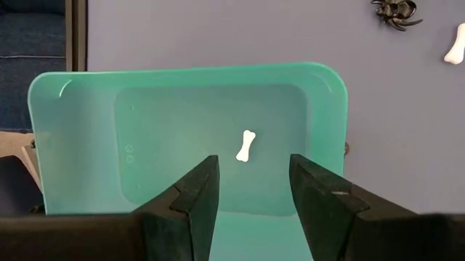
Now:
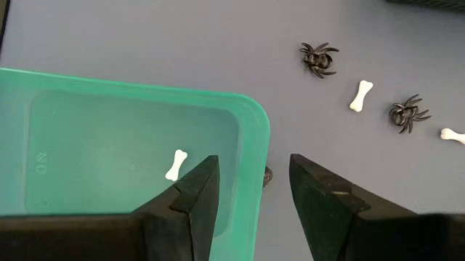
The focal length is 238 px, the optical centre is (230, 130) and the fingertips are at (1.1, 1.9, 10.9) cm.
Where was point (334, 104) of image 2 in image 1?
[424, 59]
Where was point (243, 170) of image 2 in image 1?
[316, 146]
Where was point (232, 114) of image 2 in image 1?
[299, 88]
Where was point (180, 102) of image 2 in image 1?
[243, 83]
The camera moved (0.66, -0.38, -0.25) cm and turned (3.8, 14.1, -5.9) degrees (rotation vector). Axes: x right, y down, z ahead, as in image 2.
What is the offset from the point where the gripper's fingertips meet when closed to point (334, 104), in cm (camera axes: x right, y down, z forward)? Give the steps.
In image 1: (424, 59)
Lens distortion: small
With the camera's turn undone = (424, 59) rotated by (-3.8, -14.1, 5.9) degrees = (344, 99)
Shift in x = 344 - 334 = 10 px
Pixels from centre = 344 - 230 = 114 px
Depth = (focal length · move right - pixels from centre · move ahead) / shift = (238 · 0.66 - 114 · (-0.25)) / 10 = (157.08 - (-28.5)) / 10 = 185.58 / 10 = 18.6 cm
Right of the camera = (x - centre x) · depth / focal length = (334 - 230) · 18.6 / 238 = 8.1 cm
Down from the camera = (y - centre y) · depth / focal length = (104 - 130) · 18.6 / 238 = -2.0 cm
Offset = (right, down, depth) - fingertips = (8.1, -2.0, 18.6) - (1.1, 1.9, 10.9) = (7.0, -3.9, 7.7) cm
Would closing now pinch that exact spot? no
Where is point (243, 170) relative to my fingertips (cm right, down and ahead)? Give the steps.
In image 1: (316, 146)
Lens distortion: small
With the camera's turn undone = (316, 146) rotated by (-3.8, -14.1, 5.9) degrees = (252, 166)
Shift in x = 252 - 243 = 9 px, too small to triangulate
Estimated depth ≈ 19.1 cm
Right of the camera = (x - centre x) · depth / focal length = (243 - 230) · 19.1 / 238 = 1.0 cm
Down from the camera = (y - centre y) · depth / focal length = (170 - 130) · 19.1 / 238 = 3.2 cm
Offset = (right, down, depth) - fingertips = (1.0, 3.2, 19.1) - (1.1, 1.9, 10.9) = (-0.1, 1.3, 8.2) cm
Would closing now pinch that exact spot? no
